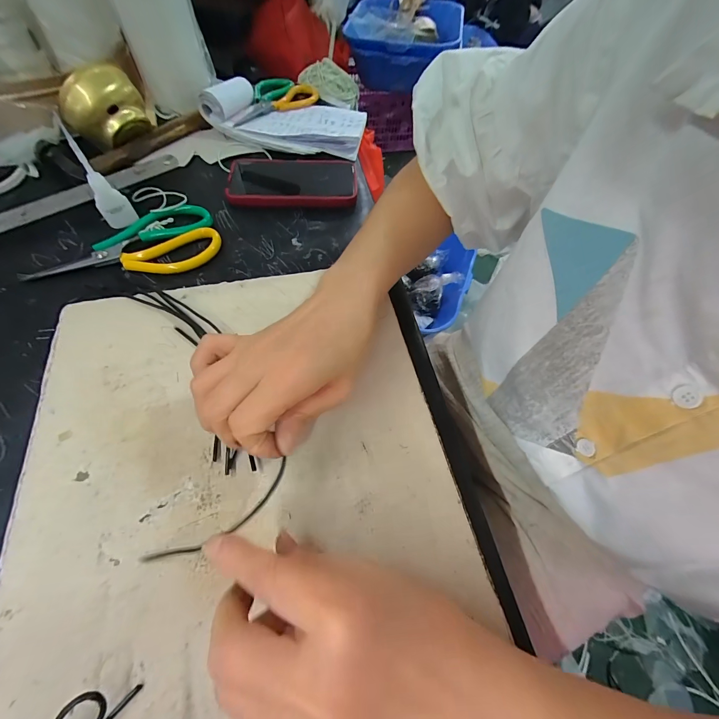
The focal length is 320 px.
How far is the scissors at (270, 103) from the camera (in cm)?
52.5
